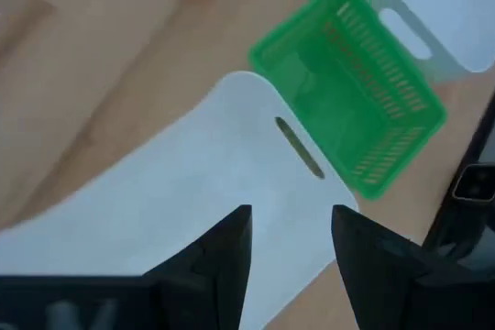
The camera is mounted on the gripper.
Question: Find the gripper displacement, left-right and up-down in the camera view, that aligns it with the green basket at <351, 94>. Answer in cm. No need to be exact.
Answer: 7 cm right, then 2 cm up.

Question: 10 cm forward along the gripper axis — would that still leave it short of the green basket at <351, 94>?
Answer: Yes.

